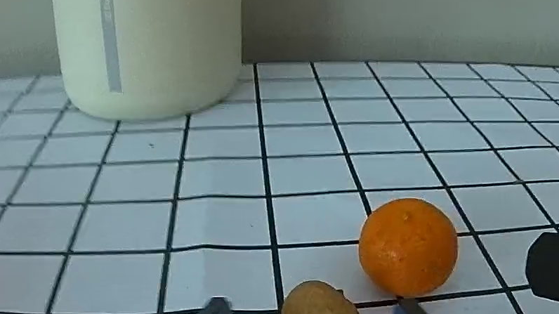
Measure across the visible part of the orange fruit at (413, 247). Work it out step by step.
Actual span ≈ 3.8 cm
Opposite edges: (359, 247), (457, 247)
Span in pixels = 457 − 359 = 98 px
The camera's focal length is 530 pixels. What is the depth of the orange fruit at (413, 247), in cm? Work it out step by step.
Distance from the camera = focal length × actual span ÷ span in pixels = 530 × 3.8 ÷ 98 = 20.6 cm
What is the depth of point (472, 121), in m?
0.351
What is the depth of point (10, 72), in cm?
42.9
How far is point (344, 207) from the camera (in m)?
0.260
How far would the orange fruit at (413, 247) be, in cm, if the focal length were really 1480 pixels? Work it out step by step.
Distance from the camera = focal length × actual span ÷ span in pixels = 1480 × 3.8 ÷ 98 = 57.4 cm
